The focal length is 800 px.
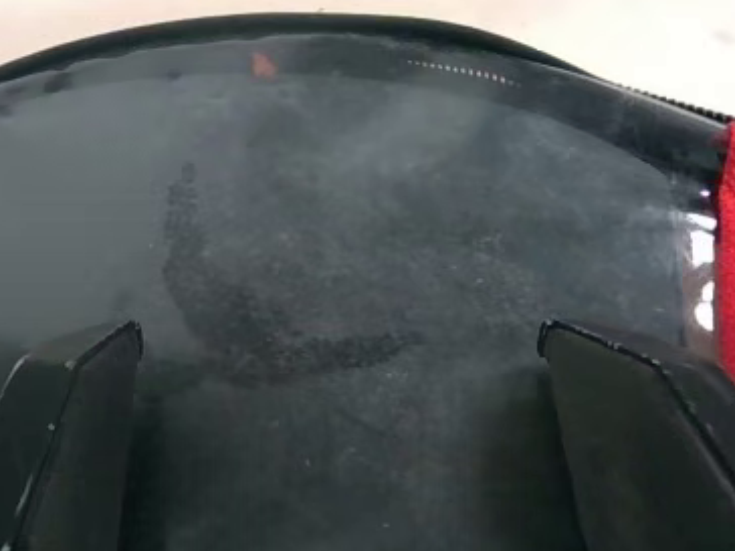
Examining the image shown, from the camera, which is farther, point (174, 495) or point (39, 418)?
point (174, 495)

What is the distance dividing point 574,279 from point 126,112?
8.2 cm

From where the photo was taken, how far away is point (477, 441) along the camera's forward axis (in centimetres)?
10.5

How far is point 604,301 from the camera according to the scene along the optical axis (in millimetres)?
118

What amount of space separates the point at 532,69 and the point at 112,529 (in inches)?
4.09

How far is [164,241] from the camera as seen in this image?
0.409 ft

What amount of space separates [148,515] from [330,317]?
38 mm

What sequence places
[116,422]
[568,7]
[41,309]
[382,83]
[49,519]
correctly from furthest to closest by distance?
[568,7] → [382,83] → [41,309] → [116,422] → [49,519]

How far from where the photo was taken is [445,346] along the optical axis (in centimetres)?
11.4

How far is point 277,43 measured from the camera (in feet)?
0.49

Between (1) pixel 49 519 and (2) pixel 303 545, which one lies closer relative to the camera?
(1) pixel 49 519

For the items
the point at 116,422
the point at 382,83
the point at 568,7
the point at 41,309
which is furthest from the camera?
the point at 568,7

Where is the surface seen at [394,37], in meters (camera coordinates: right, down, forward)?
(0.005, -0.044, 0.150)

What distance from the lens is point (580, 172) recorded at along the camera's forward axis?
13.3cm

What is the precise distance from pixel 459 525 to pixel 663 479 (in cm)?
2.9

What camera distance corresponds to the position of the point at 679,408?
76 millimetres

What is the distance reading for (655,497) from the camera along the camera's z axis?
3.07 inches

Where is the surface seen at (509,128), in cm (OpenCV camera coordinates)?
(2.4, -2.5, 13.8)

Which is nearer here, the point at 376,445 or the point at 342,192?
the point at 376,445

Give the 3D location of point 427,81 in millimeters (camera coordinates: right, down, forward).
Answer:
(10, -35, 144)

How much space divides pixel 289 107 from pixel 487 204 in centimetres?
4.0

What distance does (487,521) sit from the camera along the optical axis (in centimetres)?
9.9

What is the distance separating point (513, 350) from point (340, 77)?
61mm
